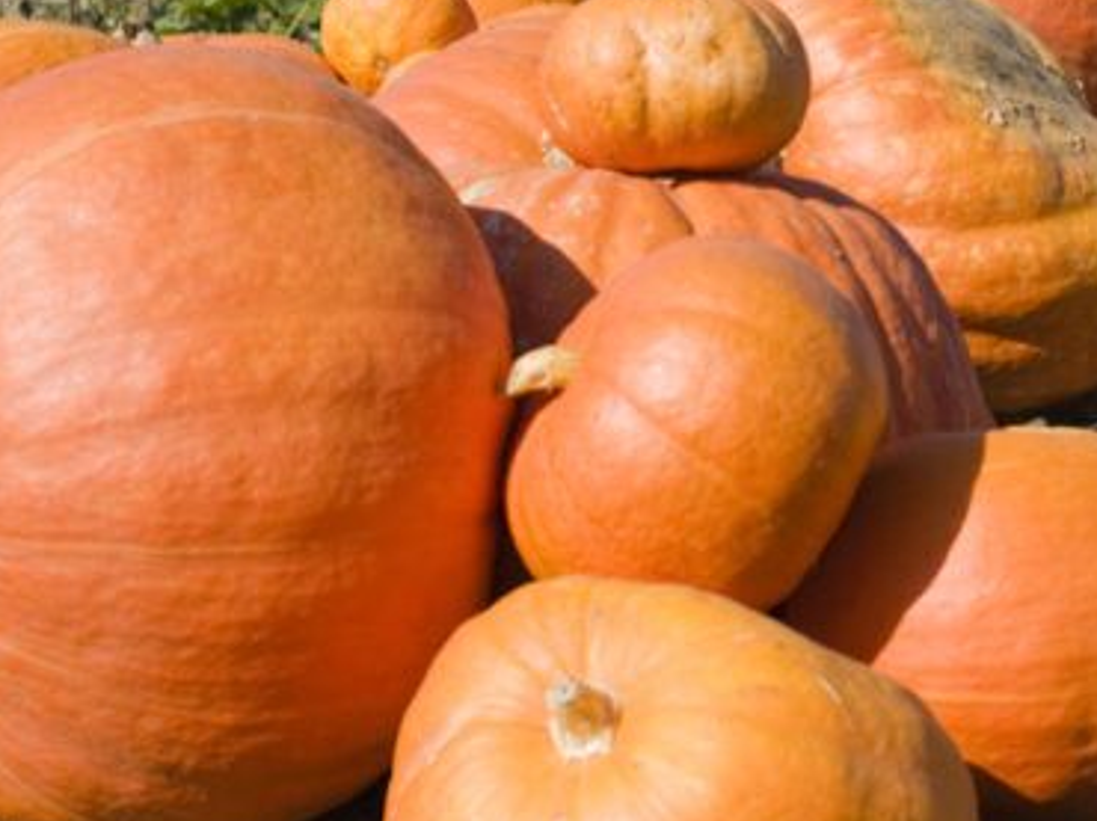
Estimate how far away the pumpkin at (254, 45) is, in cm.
437.3
